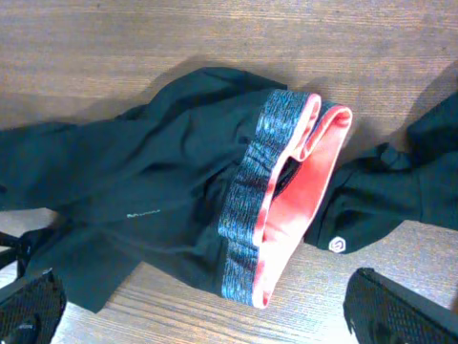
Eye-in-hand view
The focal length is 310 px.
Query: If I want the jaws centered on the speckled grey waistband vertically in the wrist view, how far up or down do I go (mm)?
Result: up by 7 mm
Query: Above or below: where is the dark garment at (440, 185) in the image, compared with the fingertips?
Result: above
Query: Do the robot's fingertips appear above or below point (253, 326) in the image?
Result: above
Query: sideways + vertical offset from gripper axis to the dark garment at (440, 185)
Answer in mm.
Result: right by 221 mm, down by 61 mm
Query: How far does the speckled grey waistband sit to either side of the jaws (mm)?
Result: right by 72 mm
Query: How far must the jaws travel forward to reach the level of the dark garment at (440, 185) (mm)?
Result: about 186 mm
